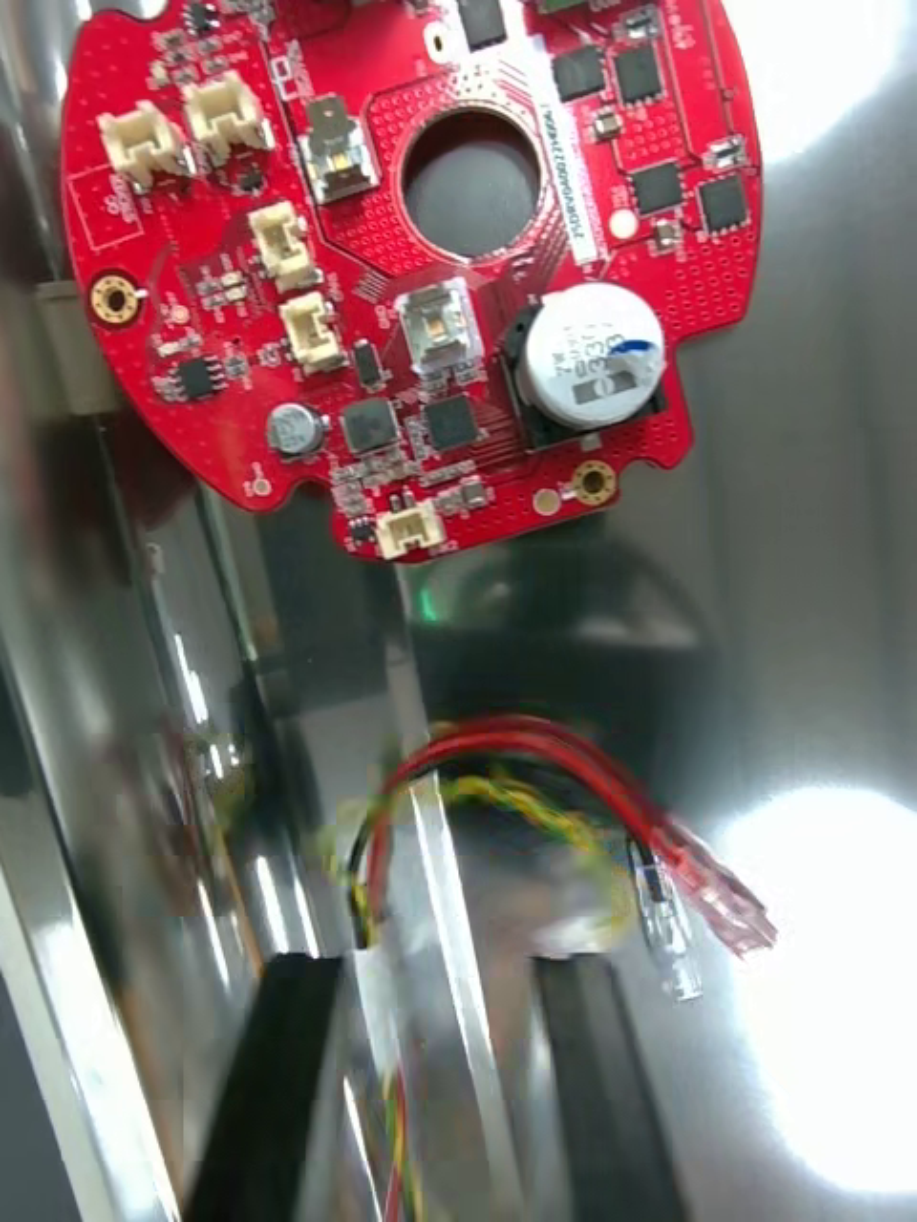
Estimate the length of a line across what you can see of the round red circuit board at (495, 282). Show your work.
Real size ≈ 8.9 cm
Edge pixels: (79, 282), (751, 282)
Size in the image = 751 − 79 = 672 px
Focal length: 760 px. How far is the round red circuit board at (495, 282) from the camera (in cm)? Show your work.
Depth = focal length × real size / size in the image = 760 × 8.9 / 672 = 10.1 cm
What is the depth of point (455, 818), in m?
0.124
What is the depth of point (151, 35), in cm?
9.2
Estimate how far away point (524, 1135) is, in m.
0.135
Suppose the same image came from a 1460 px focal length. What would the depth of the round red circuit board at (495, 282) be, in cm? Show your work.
Depth = focal length × real size / size in the image = 1460 × 8.9 / 672 = 19.3 cm
